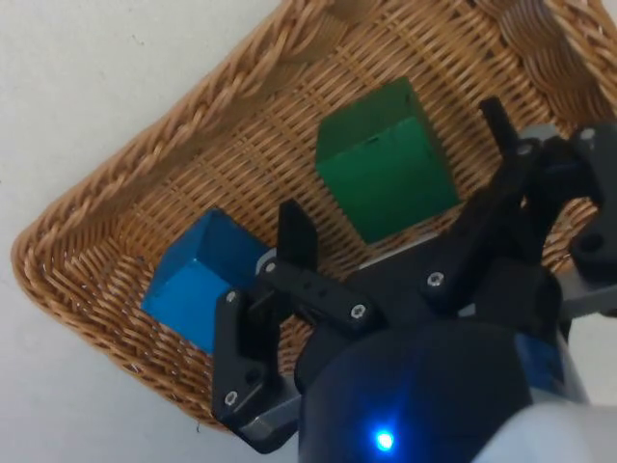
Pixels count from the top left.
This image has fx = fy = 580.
The distance between the lens and pixel [131, 334] is 0.343 m.
Along the camera's viewing axis, pixel [415, 77] is 0.288 m out.
As the crow flies, pixel [141, 160] to pixel [162, 227] is 0.084 m.
